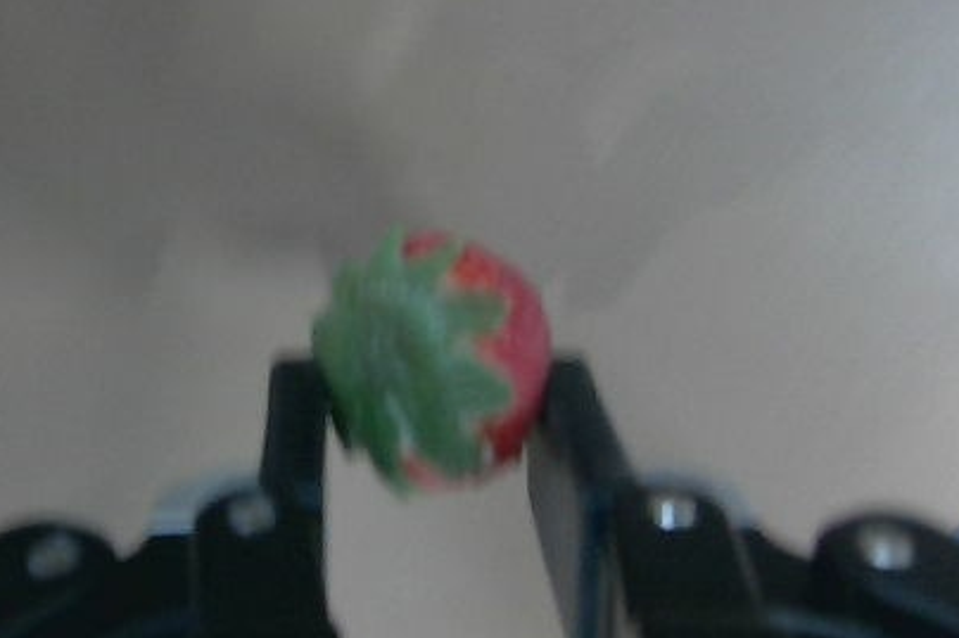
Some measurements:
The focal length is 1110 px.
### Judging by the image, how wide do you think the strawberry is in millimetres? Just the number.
29

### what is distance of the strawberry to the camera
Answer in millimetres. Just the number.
137

